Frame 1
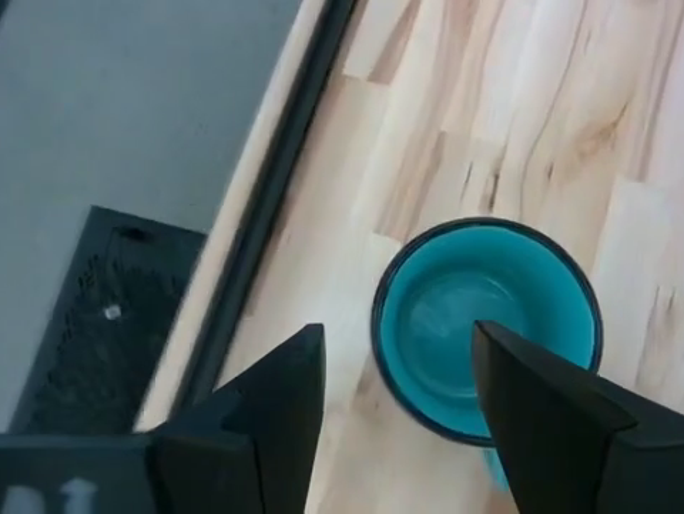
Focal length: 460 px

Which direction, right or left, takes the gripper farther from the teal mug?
Left.

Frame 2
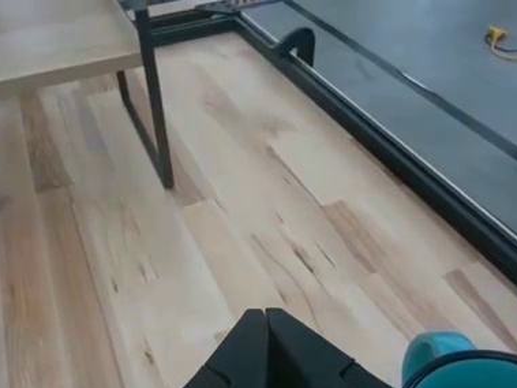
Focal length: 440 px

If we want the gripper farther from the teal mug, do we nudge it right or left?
Left.

